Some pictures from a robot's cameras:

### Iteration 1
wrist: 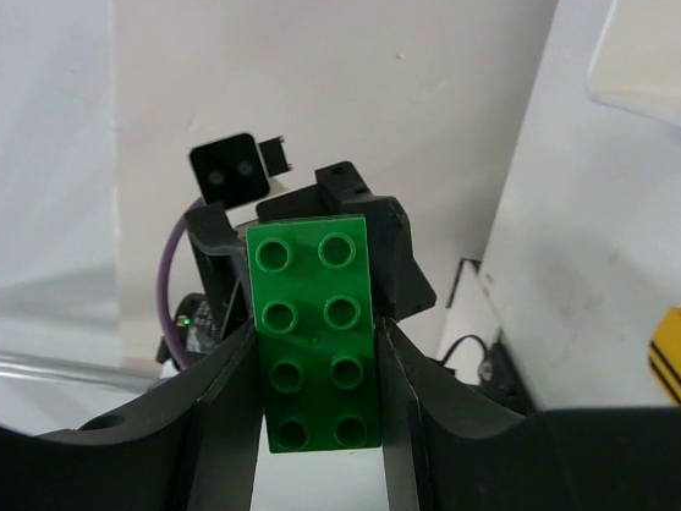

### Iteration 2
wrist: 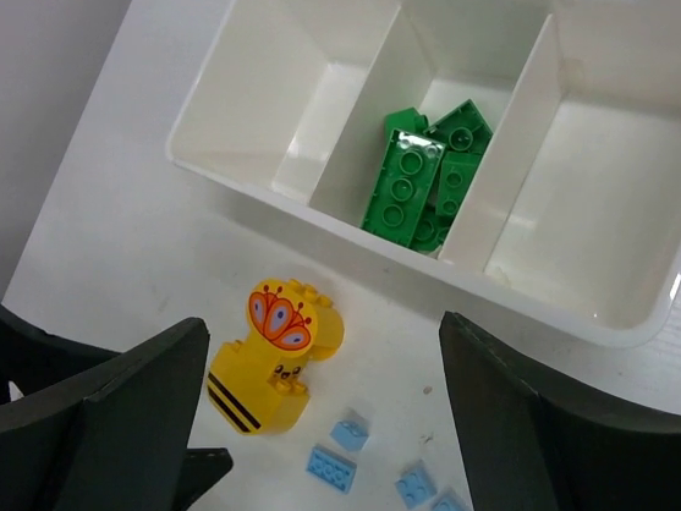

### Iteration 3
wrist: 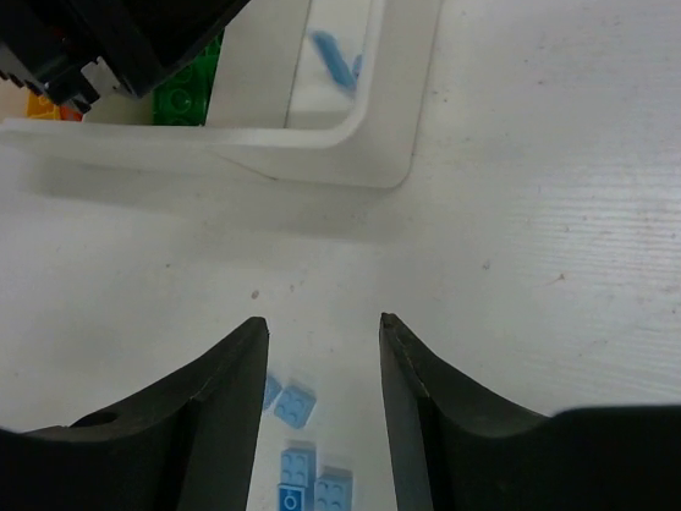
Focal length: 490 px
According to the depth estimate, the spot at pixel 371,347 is 245 millimeters from the camera.
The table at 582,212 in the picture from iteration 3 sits 213 millimeters from the camera.
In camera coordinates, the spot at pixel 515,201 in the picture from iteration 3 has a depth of 226 millimeters.
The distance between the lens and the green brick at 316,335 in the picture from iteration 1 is 127 millimeters.
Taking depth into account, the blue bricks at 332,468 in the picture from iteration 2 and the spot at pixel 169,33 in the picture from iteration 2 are 470 millimeters apart.
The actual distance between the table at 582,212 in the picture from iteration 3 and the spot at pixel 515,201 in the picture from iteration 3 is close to 29 millimeters.
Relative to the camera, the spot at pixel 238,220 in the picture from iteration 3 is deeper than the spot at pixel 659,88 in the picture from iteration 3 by 82 millimeters.
